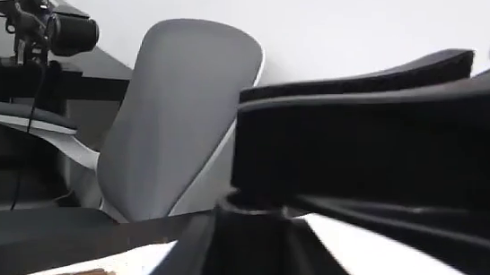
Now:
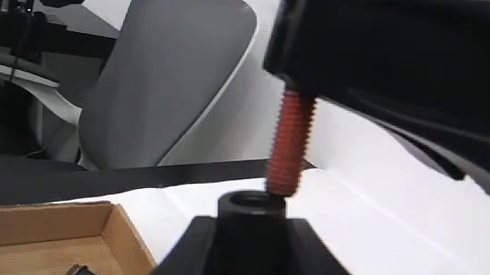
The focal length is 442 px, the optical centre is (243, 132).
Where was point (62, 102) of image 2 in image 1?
[80, 148]
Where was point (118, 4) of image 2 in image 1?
[133, 45]
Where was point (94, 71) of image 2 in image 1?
[112, 113]
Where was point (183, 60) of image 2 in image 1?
[192, 100]
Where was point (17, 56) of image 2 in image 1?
[34, 107]
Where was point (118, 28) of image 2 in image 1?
[132, 68]
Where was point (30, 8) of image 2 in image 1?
[45, 58]
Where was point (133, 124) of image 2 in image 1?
[147, 168]
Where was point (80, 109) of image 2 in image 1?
[98, 154]
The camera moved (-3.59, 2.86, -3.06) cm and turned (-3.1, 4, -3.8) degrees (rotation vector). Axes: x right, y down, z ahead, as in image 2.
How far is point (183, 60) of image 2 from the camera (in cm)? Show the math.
Match in image 1: (192, 100)
Lens distortion: small
Without the rotation = (192, 100) rotated by (3.1, -4, 3.8) degrees = (163, 71)
Shift in x = 163 - 183 = -20 px
Pixels from centre = 163 - 243 = -80 px
Depth = (focal length * move right - pixels from centre * move ahead) / shift = (442 * (-3.59) - (-80) * (-3.06)) / (-20) = (-1586.78 - 244.8) / (-20) = -1831.58 / (-20) = 91.6 cm
